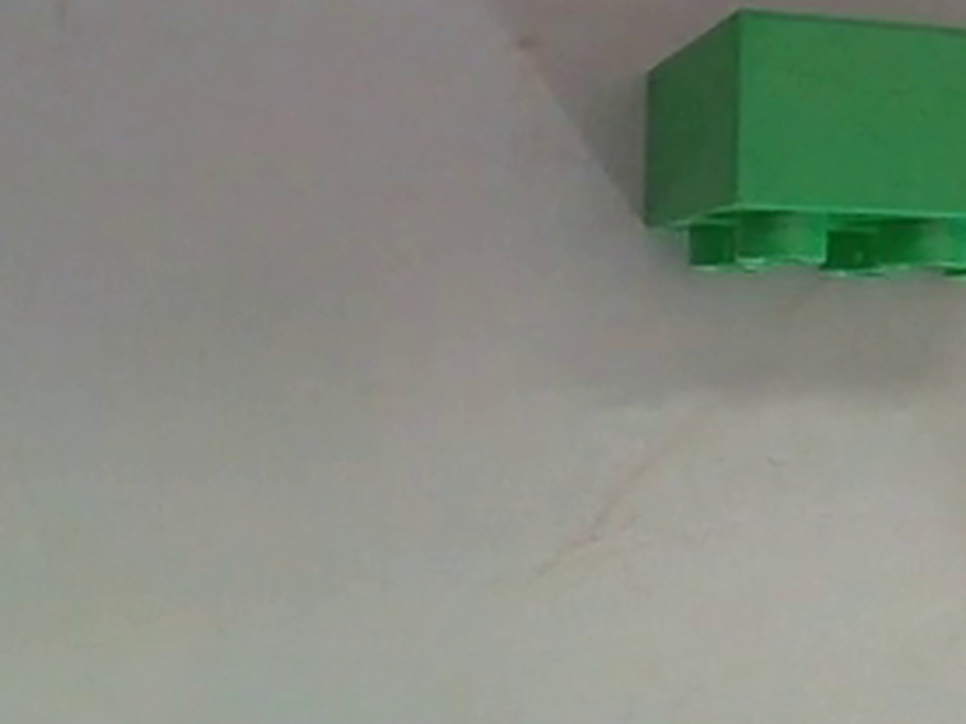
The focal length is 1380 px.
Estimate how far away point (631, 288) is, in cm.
16.1
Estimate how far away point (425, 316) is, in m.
0.155
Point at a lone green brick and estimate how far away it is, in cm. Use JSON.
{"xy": [904, 131], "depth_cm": 13.6}
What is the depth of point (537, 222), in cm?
15.8
